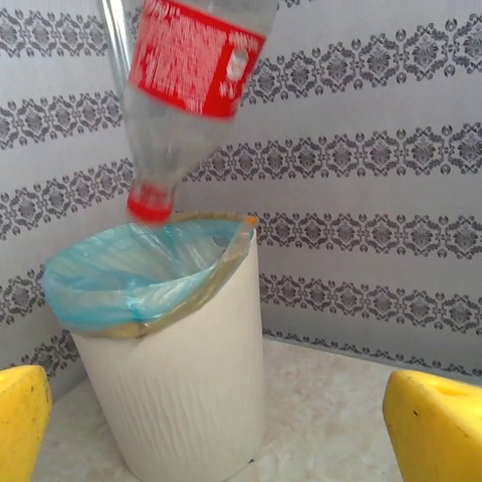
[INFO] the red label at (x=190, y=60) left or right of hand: left
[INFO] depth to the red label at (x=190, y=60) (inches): 7.4
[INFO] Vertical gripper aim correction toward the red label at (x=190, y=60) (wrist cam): up
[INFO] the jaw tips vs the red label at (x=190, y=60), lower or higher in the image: lower
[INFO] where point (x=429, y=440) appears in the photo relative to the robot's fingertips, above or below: below
